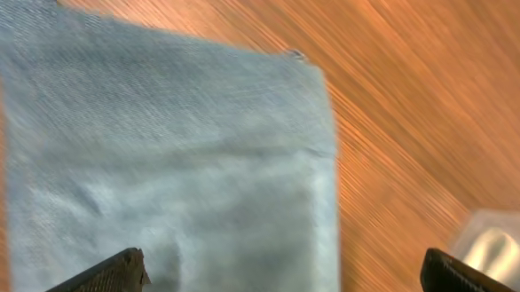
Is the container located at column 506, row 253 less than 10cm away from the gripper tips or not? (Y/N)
N.
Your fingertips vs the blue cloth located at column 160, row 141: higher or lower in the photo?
Lower.
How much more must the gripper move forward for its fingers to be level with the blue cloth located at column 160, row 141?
0.099m.
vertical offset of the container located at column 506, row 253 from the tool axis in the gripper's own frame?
0.098m down.
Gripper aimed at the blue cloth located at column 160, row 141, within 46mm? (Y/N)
N.
